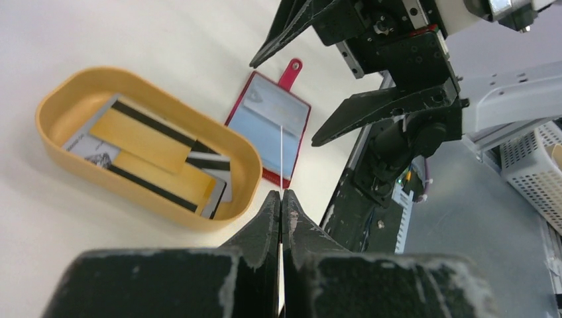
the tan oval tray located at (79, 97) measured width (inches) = 4
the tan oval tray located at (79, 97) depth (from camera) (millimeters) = 262
